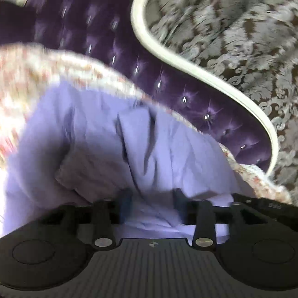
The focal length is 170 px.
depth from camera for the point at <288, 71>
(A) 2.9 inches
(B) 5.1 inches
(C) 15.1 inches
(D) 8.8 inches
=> (C)
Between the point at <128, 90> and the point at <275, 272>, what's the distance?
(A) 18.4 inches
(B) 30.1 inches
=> (A)
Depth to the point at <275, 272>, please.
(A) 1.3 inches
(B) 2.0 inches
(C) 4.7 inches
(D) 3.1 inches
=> (A)
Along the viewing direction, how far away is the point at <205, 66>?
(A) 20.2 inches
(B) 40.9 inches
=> (A)
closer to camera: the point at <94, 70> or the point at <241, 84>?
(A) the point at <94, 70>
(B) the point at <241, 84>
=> (A)
